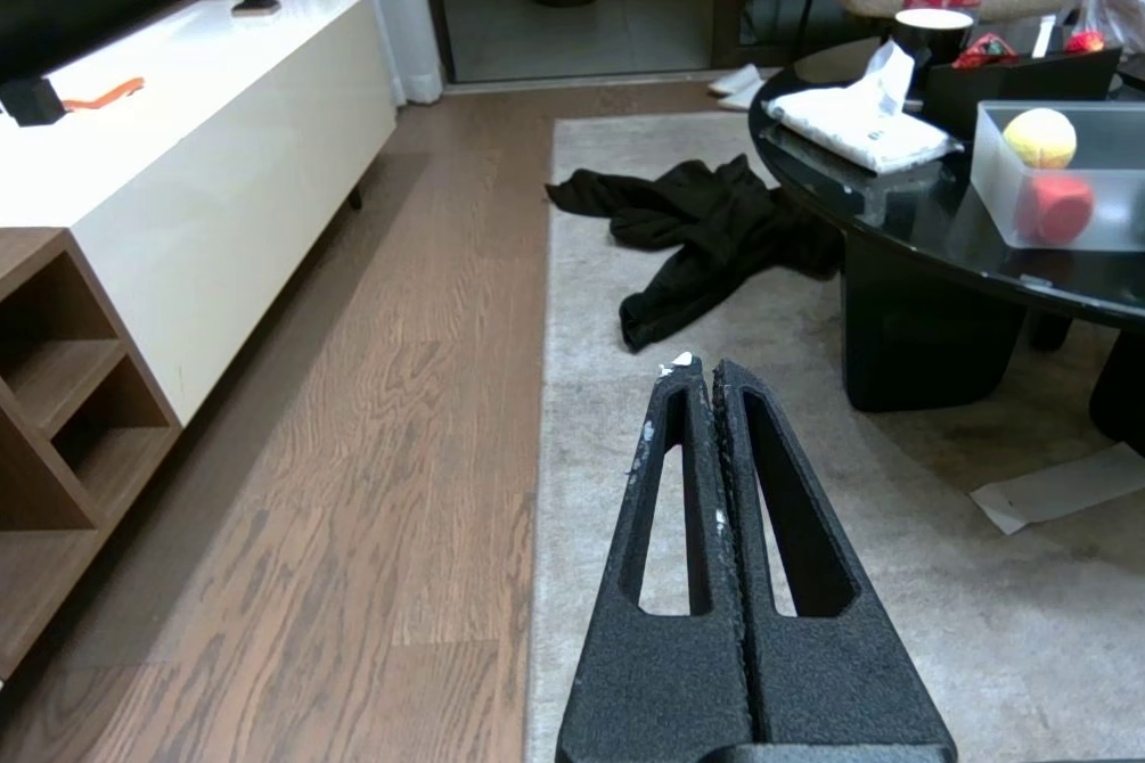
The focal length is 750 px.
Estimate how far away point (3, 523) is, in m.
0.83
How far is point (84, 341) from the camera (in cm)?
87.5
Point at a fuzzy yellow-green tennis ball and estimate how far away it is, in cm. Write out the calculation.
Pixel: (1037, 132)
Opposite edges: (1004, 138), (1076, 138)
Span in pixels = 1076 - 1004 = 72 px
Actual span ≈ 5.9 cm
Distance = focal length × actual span / span in pixels = 750 × 5.9 / 72 = 61.5 cm
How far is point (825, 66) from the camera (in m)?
1.05
